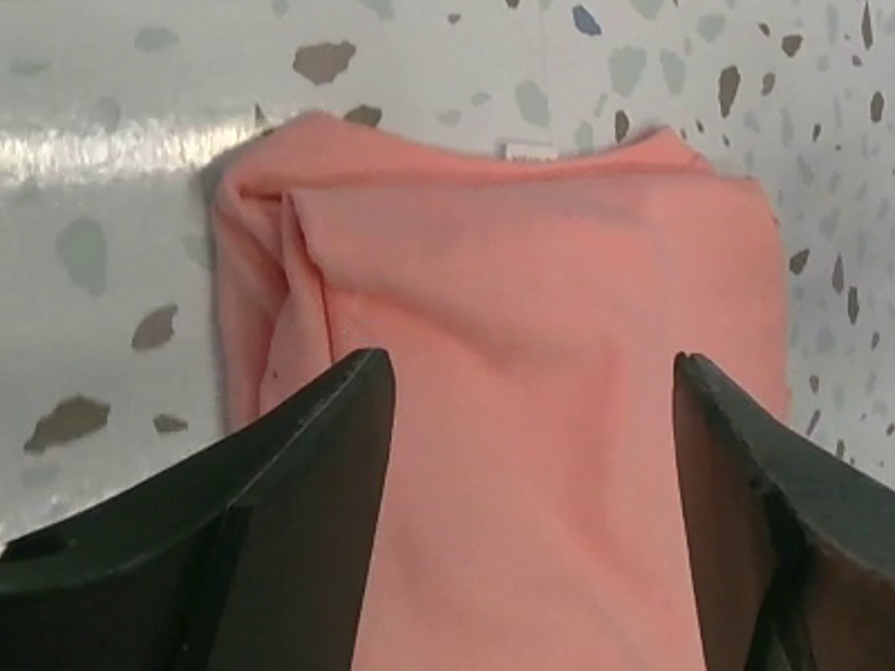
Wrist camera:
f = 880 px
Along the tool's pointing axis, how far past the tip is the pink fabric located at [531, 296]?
approx. 0.080 m
